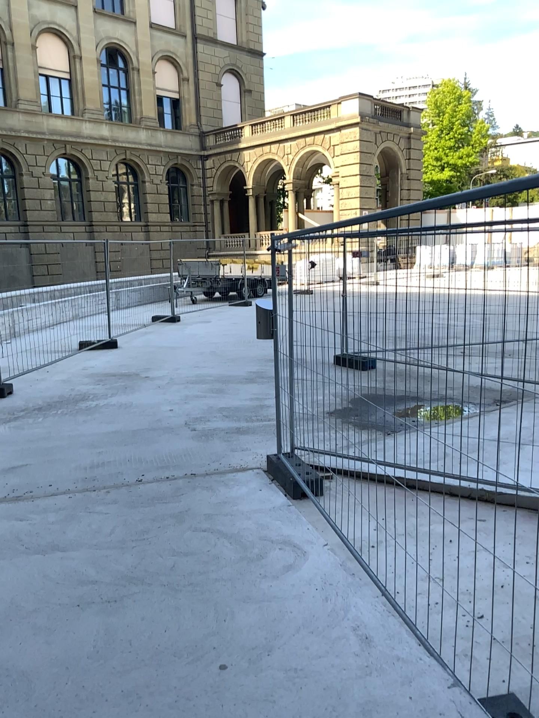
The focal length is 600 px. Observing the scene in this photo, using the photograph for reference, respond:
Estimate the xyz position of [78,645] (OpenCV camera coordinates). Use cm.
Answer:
(-76, 118, 239)

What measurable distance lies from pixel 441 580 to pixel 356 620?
0.90m

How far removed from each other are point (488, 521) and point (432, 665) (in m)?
1.71

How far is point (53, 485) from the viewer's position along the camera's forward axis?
465cm

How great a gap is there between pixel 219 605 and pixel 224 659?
0.42 metres

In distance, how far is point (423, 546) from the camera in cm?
357

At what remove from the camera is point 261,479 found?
186 inches

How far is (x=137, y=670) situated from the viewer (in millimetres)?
2205

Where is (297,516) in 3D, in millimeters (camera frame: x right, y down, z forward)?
(190, 1074, 3885)

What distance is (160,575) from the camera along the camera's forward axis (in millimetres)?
3021

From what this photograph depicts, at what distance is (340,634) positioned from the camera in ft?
7.86

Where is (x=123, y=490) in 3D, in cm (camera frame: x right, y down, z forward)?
(-108, 104, 446)

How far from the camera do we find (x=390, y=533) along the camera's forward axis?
3775mm

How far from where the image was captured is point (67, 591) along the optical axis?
2.88 metres

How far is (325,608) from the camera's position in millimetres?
2602
